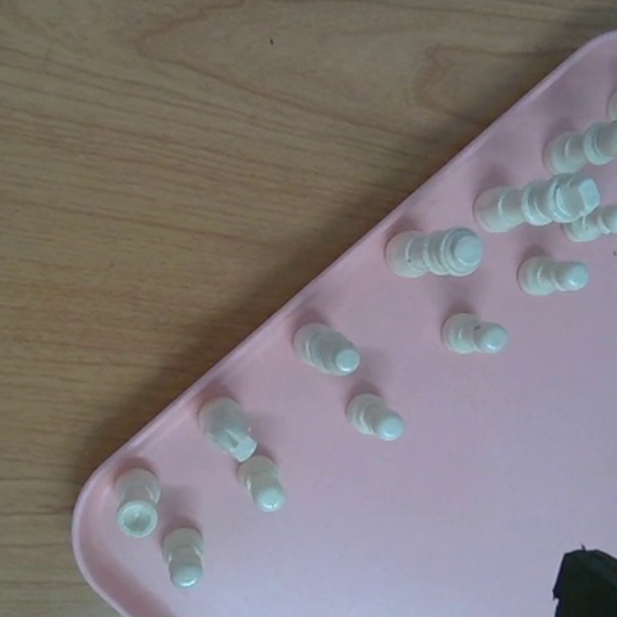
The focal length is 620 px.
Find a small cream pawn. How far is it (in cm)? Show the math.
Position in the image: (544, 275)
Edges: (519, 275), (589, 275)
Apparent size = 589 − 519 = 70 px
Real size ≈ 2.8 cm
Distance = focal length × real size ÷ apparent size = 620 × 2.8 ÷ 70 = 24.8 cm
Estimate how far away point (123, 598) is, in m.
0.23
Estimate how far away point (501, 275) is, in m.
0.25
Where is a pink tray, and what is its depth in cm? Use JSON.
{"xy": [377, 609], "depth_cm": 26.4}
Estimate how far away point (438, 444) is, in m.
0.26
